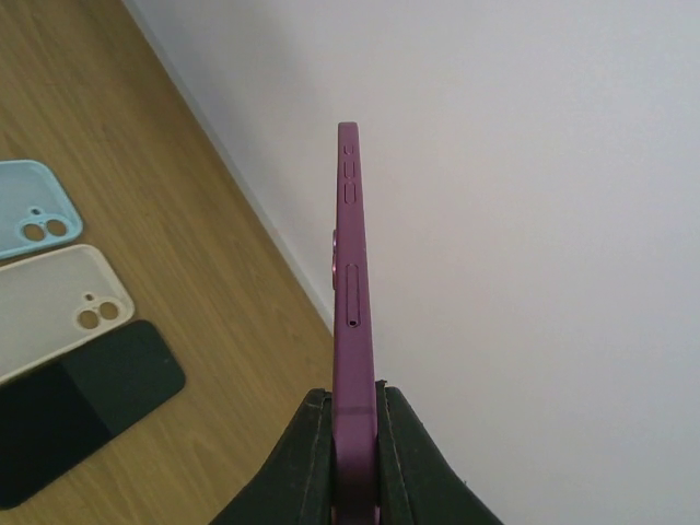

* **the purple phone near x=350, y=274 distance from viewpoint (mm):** 107
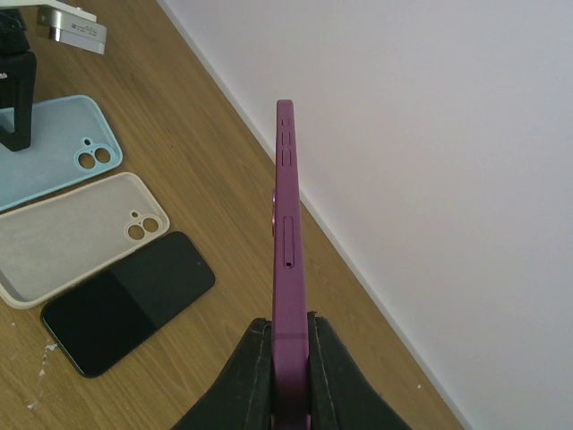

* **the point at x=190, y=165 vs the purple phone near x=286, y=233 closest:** purple phone near x=286, y=233
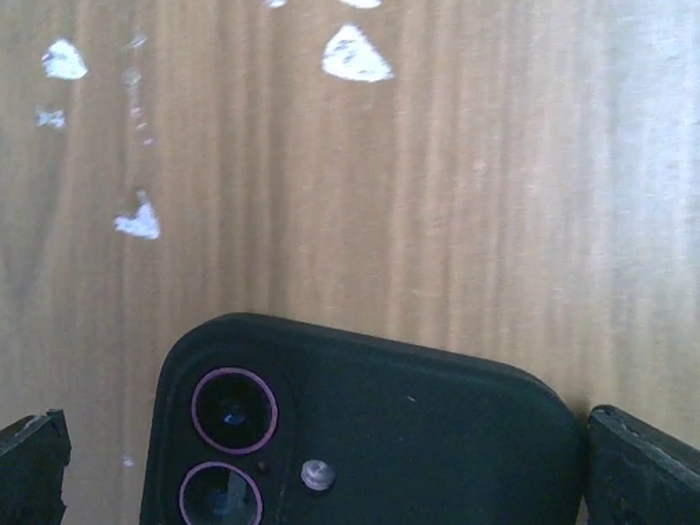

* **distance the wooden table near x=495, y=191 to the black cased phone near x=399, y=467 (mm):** 52
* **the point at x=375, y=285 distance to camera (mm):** 102
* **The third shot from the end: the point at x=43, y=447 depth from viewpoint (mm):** 282
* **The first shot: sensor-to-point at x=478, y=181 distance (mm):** 434
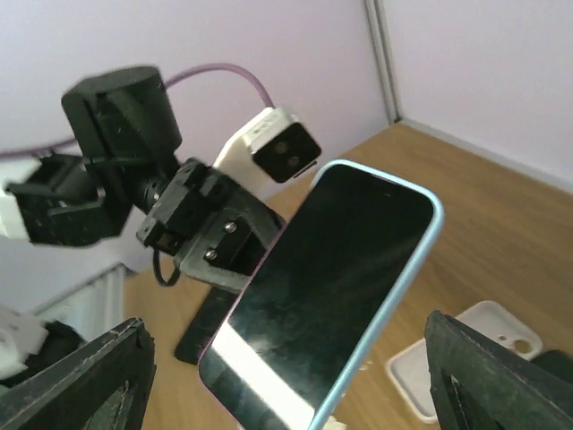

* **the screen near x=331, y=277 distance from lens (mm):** 176
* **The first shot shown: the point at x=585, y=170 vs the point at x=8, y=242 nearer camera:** point at x=8, y=242
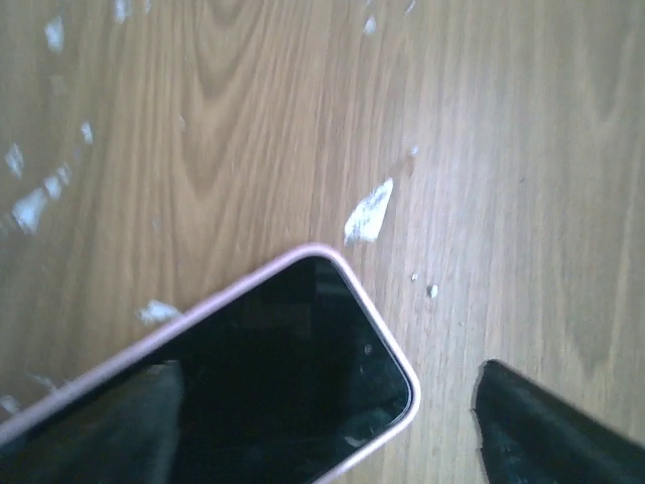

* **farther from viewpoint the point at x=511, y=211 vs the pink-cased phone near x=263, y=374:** point at x=511, y=211
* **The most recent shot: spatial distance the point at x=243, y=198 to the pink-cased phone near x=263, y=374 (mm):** 65
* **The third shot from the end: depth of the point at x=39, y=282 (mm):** 110
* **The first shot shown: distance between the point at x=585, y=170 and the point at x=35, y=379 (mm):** 473
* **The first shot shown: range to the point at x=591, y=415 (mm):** 466
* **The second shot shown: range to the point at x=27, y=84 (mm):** 267
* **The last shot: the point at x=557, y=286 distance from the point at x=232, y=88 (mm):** 155
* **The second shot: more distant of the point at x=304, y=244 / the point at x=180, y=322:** point at x=304, y=244
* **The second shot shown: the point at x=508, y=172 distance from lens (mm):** 395
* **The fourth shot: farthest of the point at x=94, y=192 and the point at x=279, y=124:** point at x=94, y=192
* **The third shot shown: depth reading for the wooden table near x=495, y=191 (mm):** 98
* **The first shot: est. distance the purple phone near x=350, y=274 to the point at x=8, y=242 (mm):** 337
